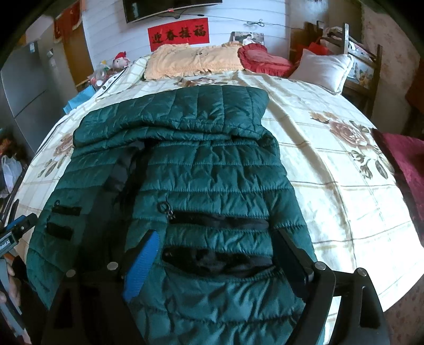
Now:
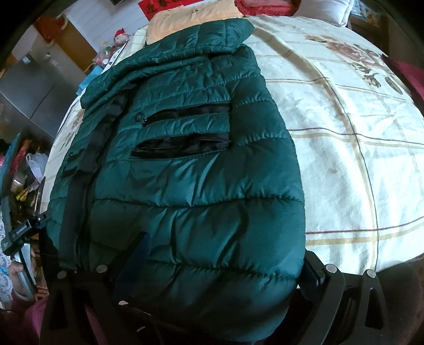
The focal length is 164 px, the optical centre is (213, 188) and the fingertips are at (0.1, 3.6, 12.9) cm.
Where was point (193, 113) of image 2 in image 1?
[235, 226]
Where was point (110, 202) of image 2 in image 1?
[147, 310]
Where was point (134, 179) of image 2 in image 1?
[178, 292]
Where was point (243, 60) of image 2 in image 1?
[272, 157]
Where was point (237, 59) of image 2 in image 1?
[267, 155]
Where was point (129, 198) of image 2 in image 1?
[176, 312]
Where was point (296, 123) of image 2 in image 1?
[313, 235]
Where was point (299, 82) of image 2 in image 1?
[315, 186]
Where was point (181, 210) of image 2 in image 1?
[240, 325]
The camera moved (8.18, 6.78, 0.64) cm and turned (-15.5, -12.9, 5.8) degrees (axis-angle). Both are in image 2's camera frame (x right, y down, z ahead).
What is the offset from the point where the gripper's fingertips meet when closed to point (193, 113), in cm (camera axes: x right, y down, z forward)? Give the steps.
In image 1: (235, 226)
Lens distortion: small
Corrected for the turn = (235, 226) rotated by (15.5, 12.9, -5.8) degrees = (275, 177)
Disparity in x = 275 - 193 = 82 px
Pixels from centre = 275 - 213 = 62 px
Depth = (focal length * move right - pixels from centre * move ahead) / disparity = (164 * 8.18 - 62 * 0.64) / 82 = (1341.52 - 39.68) / 82 = 1301.84 / 82 = 15.9 cm
Right of the camera: about -2.1 cm
Down from the camera: about -7.9 cm
Offset = (right, down, depth) - fingertips = (-2.1, -7.9, 15.9) - (0.1, 3.6, 12.9) = (-2.2, -11.5, 3.0) cm
Between the fingers? no
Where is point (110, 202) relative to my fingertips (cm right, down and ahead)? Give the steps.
In image 1: (147, 310)
Lens distortion: significant, but it mostly cancels in the depth
Corrected for the turn = (147, 310) rotated by (15.5, 12.9, -5.8) degrees = (201, 250)
Disparity in x = 201 - 110 = 91 px
Pixels from centre = 201 - 213 = -12 px
Depth = (focal length * move right - pixels from centre * move ahead) / disparity = (164 * 8.18 - (-12) * 0.64) / 91 = (1341.52 - (-7.68)) / 91 = 1349.2 / 91 = 14.8 cm
Right of the camera: about -10.9 cm
Down from the camera: about 1.4 cm
Offset = (right, down, depth) - fingertips = (-10.9, 1.4, 14.8) - (0.1, 3.6, 12.9) = (-11.0, -2.2, 1.9) cm
Between the fingers? no
